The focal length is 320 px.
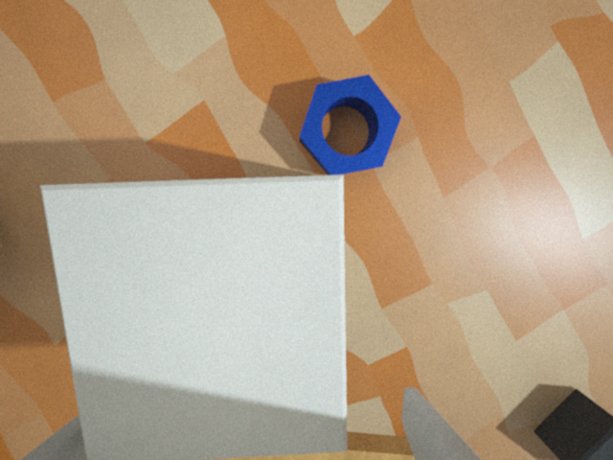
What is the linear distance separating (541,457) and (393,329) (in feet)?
0.342

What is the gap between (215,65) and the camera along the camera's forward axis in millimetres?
126

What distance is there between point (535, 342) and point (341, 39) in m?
0.159

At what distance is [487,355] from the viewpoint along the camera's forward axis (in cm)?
15.0

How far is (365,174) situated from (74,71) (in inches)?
4.76

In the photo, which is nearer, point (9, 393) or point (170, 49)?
point (170, 49)

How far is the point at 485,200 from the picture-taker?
5.42 inches

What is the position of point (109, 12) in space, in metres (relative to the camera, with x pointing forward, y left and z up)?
(0.121, 0.074, 0.082)

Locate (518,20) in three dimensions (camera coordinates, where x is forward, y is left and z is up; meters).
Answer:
(0.126, -0.083, 0.082)

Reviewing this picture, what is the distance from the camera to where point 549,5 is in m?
0.126

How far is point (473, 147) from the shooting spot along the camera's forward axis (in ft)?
0.439

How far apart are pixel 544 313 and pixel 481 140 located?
0.085 metres

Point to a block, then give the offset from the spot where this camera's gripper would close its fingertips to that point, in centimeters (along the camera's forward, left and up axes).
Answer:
[204,314], offset (-3.2, 0.9, 3.6)

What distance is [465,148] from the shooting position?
0.134 m

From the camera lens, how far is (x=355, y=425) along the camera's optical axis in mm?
154

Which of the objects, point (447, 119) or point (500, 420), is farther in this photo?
point (500, 420)

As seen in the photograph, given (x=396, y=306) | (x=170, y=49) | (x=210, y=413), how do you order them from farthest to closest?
1. (x=396, y=306)
2. (x=170, y=49)
3. (x=210, y=413)

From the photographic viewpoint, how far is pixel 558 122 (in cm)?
13.3

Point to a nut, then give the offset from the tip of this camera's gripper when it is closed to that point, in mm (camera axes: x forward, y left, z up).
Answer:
[368,106], offset (19, -35, 98)
